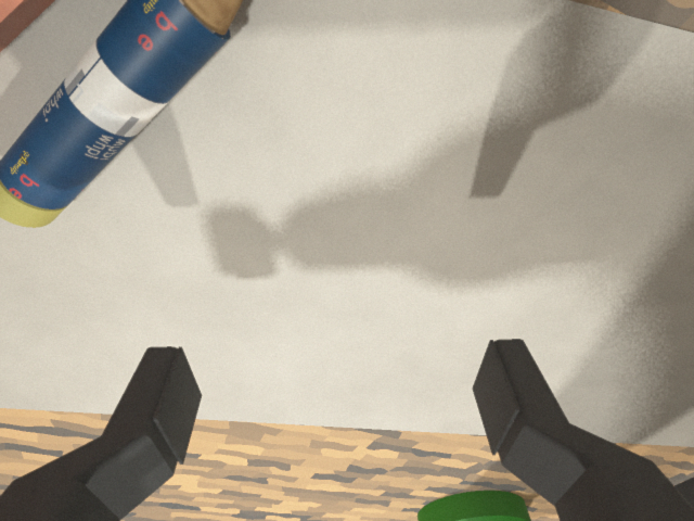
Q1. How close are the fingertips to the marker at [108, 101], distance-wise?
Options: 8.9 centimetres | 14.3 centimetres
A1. 8.9 centimetres

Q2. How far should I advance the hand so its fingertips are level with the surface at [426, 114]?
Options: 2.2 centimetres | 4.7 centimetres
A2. 4.7 centimetres

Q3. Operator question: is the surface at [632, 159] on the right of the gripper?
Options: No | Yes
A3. Yes

